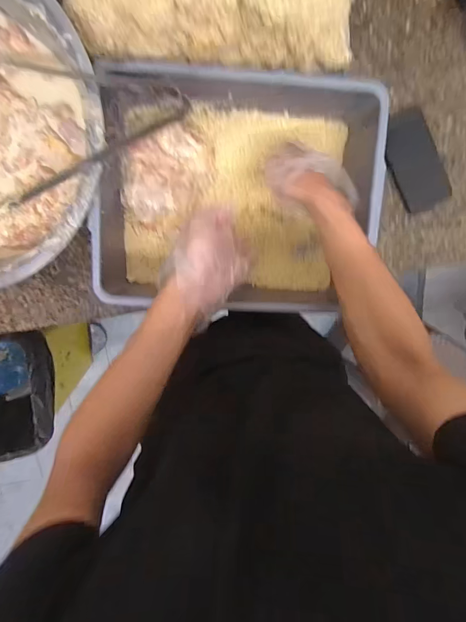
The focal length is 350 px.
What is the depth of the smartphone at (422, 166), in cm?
57.7
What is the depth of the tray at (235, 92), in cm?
51.2
